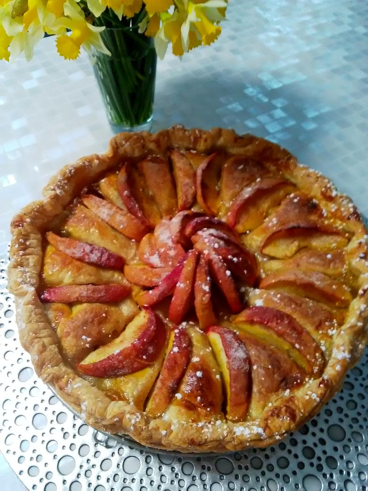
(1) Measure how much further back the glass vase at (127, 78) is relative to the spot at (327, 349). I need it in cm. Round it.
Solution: 14 centimetres
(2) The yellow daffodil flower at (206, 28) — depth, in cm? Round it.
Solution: 69 centimetres
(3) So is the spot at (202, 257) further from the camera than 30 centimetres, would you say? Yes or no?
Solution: Yes
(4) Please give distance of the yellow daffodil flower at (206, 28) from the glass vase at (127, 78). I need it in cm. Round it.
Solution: 19 centimetres
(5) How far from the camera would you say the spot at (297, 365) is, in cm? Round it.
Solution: 70 centimetres
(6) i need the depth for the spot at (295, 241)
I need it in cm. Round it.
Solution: 78 centimetres
